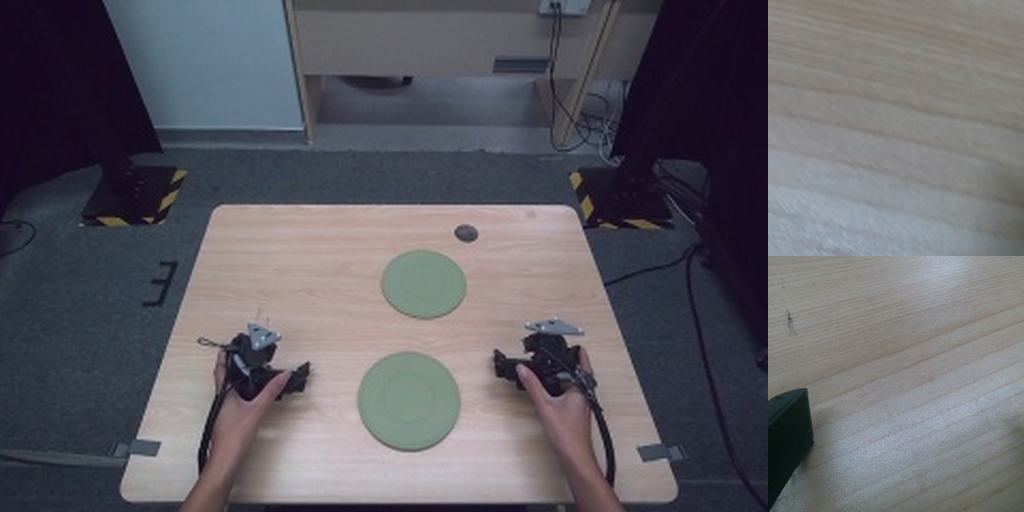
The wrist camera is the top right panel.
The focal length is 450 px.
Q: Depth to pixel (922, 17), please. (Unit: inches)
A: 5.0 in.
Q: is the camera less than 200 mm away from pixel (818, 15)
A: Yes.
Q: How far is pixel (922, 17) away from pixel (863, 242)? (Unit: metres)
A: 0.064 m.
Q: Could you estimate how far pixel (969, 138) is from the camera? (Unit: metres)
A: 0.115 m.
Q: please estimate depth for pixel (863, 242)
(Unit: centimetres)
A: 9.8 cm.
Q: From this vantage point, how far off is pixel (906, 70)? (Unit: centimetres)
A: 11.9 cm.
